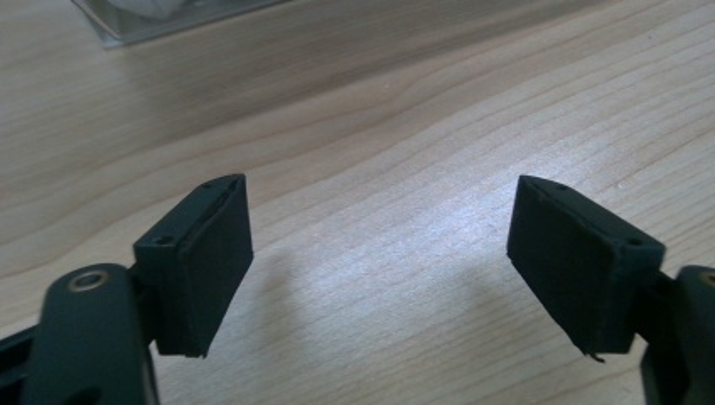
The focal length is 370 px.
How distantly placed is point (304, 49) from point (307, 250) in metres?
0.095

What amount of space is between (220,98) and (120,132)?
0.135ft

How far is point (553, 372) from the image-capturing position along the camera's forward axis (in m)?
0.102

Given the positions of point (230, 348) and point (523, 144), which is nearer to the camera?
point (230, 348)

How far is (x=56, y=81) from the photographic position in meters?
0.160

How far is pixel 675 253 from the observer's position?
0.116 meters

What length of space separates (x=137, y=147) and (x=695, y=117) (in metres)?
0.217

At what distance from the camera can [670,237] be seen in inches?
4.68

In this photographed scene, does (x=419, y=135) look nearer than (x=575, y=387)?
No

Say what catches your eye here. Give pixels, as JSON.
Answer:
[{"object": "clear box", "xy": [169, 17]}]

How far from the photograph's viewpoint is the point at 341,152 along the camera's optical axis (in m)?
0.138

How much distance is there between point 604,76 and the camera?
0.151m

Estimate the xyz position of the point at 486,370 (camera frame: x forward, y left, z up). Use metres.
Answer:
(0.103, -0.036, -0.047)

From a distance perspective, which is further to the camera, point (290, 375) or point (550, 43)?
point (550, 43)

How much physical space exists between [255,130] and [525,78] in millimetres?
113

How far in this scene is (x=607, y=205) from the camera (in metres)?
0.125

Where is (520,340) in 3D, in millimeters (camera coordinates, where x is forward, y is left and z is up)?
(106, -47, -40)

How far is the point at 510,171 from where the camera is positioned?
0.132 meters
